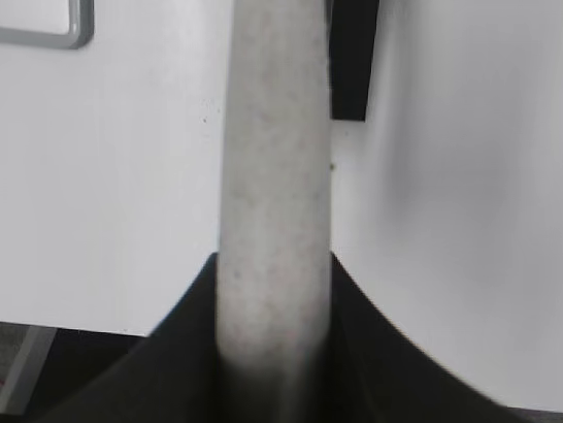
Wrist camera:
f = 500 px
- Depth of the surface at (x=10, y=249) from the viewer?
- 13.4 in.
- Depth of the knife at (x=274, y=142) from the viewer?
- 2.9 in.
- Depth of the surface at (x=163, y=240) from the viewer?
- 13.1 in.
